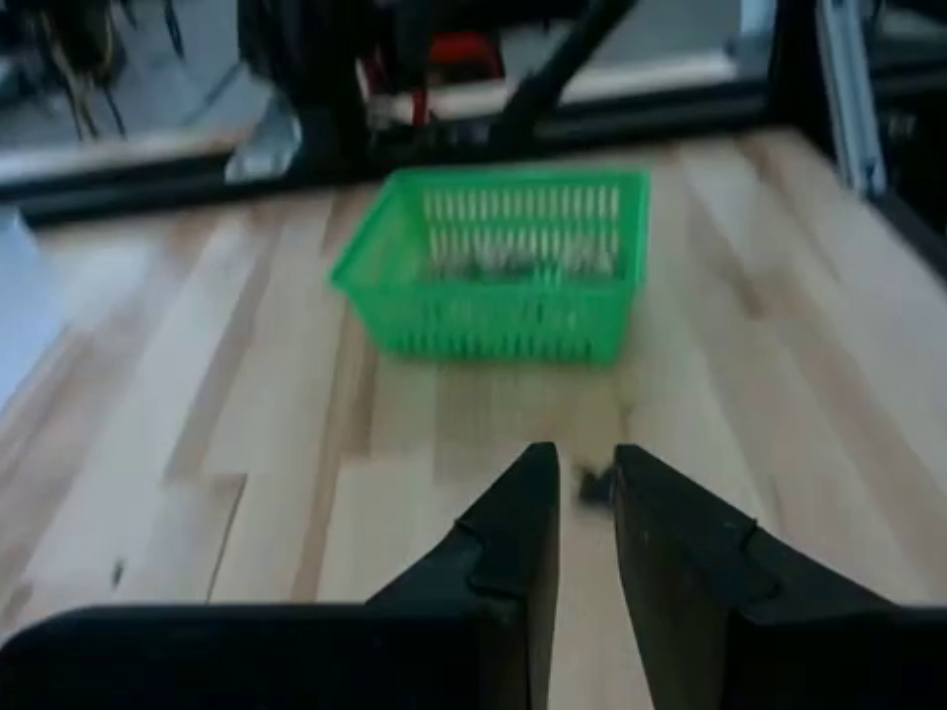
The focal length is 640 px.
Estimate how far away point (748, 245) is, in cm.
38.7
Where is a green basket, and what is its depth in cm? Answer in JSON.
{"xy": [547, 219], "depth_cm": 38.0}
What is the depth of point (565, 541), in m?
0.253
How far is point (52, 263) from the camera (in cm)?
46.2
